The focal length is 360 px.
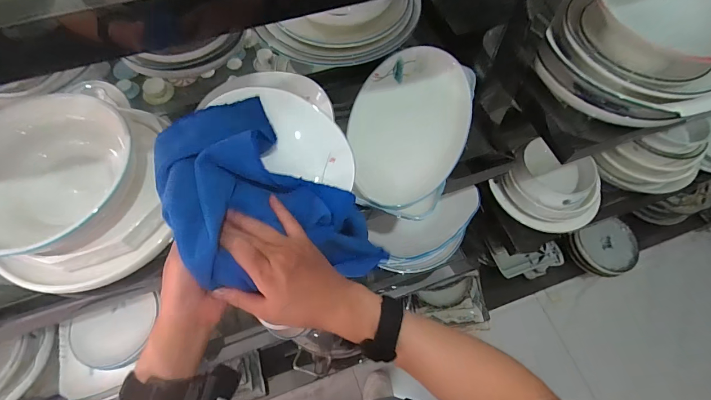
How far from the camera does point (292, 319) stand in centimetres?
35.8

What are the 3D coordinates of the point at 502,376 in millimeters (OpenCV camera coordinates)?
(147, 177, 357)

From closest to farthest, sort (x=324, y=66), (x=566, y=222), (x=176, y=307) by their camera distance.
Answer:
(x=176, y=307)
(x=324, y=66)
(x=566, y=222)

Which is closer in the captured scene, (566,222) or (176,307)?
(176,307)

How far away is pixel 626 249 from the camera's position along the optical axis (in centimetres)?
152.0

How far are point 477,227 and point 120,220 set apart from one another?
123.7cm

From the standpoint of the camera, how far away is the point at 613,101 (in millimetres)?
753

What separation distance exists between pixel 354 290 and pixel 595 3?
29.66 inches

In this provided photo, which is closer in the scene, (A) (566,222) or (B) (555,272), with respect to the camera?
(A) (566,222)

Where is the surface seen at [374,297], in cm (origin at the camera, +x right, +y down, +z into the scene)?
(2.1, 10.3, 37.6)

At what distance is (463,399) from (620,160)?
3.397 feet

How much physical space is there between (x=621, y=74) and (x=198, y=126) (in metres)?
0.81

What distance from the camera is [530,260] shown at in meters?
1.41

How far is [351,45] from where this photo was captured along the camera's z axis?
2.377 ft

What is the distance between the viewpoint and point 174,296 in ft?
1.12

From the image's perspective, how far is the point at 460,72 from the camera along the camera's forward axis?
65.8 centimetres

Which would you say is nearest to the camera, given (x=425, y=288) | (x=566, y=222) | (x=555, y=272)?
(x=566, y=222)

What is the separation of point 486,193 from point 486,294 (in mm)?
620

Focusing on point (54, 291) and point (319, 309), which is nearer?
point (319, 309)

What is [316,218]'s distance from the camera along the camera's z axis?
0.41m

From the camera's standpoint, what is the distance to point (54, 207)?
0.59m

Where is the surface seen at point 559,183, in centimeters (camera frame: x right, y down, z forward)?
(60.9, -4.8, 106.2)

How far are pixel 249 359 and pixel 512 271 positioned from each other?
1036 mm
